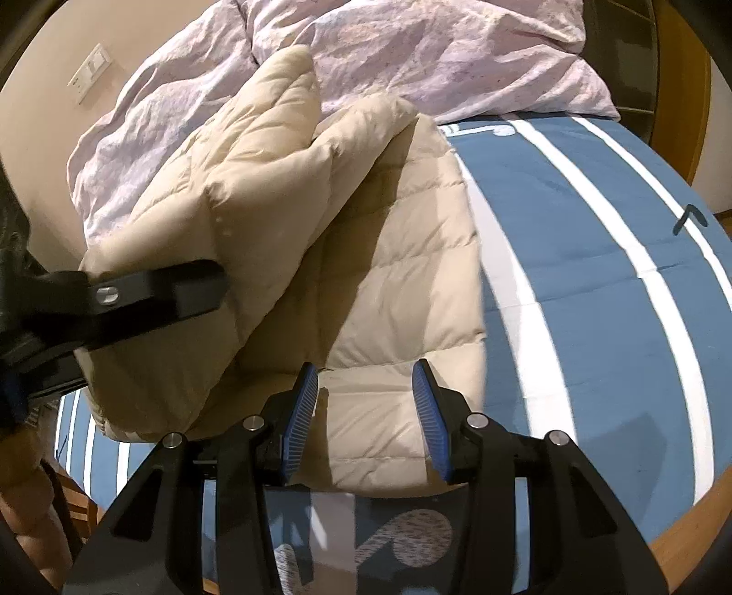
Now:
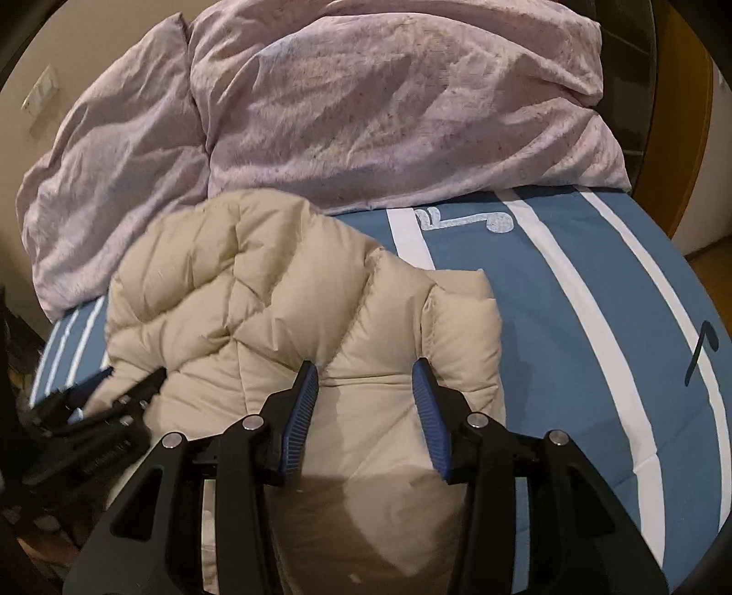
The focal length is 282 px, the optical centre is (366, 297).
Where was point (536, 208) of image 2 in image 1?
[534, 124]
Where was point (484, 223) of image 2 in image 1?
[491, 131]
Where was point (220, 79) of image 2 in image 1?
[283, 40]
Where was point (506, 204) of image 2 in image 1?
[508, 121]
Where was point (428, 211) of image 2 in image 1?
[449, 126]
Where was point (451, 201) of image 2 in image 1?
[466, 120]
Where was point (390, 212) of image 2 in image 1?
hidden
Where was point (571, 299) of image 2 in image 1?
[560, 169]
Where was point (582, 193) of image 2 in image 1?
[573, 117]
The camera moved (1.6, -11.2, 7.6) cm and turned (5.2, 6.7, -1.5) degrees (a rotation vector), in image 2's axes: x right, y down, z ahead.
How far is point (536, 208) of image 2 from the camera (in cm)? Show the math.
Match in image 1: (534, 124)
Lens distortion: too large to triangulate
Estimated depth ≈ 26.2 cm
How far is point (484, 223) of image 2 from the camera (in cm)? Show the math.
Match in image 1: (491, 131)
Lens distortion: too large to triangulate
Estimated depth ≈ 25.9 cm
